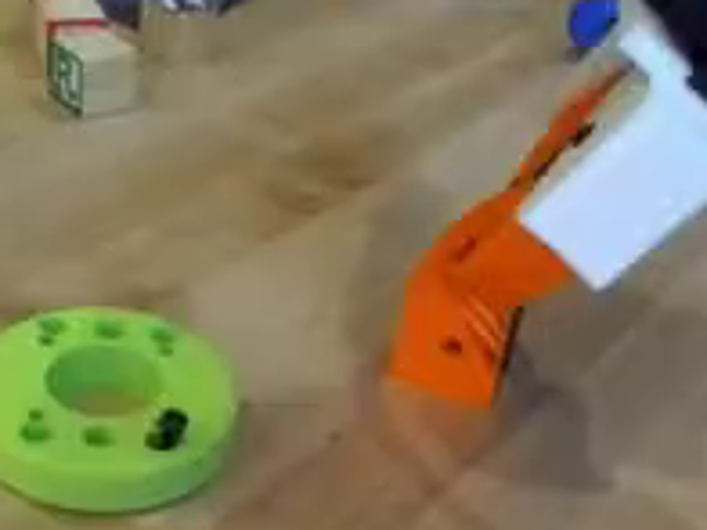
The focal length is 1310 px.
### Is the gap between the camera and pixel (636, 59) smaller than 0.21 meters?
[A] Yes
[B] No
B

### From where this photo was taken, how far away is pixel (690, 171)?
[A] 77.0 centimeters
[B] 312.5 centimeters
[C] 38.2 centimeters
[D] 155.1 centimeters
C

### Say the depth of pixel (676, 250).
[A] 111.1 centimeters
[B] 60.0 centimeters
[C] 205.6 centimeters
B

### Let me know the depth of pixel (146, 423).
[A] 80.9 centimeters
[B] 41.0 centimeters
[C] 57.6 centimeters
B

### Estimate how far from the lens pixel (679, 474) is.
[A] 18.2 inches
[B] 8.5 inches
A

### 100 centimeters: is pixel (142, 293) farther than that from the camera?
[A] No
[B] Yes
A

